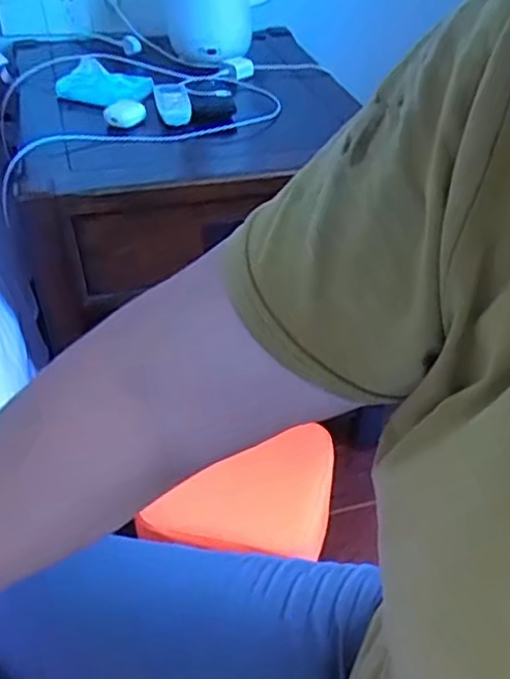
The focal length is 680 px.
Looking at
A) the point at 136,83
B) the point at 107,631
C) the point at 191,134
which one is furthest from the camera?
the point at 136,83

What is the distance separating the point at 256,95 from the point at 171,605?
856 millimetres

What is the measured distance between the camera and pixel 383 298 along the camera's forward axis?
255 mm

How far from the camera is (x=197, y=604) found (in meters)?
0.51

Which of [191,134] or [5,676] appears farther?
[191,134]

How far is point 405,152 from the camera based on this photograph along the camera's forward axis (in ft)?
0.78

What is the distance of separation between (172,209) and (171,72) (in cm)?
38.1

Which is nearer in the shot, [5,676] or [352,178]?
[352,178]

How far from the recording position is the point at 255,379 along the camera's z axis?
312 mm

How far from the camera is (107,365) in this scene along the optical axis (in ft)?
1.07

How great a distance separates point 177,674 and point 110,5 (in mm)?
1235

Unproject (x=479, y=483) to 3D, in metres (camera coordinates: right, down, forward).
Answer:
(0.074, 0.047, 0.215)

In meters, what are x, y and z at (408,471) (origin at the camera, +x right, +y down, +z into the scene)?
(0.057, 0.049, 0.244)

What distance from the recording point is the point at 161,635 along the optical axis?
0.50m

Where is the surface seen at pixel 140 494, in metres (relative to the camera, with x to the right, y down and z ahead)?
(-0.060, 0.083, 0.360)

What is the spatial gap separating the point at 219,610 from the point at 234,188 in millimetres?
597

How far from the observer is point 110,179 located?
0.91 metres

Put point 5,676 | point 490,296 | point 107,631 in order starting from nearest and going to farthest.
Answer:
point 490,296
point 107,631
point 5,676

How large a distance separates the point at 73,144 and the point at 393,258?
83.4cm

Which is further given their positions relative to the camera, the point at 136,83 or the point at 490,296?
the point at 136,83

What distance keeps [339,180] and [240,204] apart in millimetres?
711

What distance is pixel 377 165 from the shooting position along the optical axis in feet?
0.80

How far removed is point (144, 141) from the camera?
101.3 cm
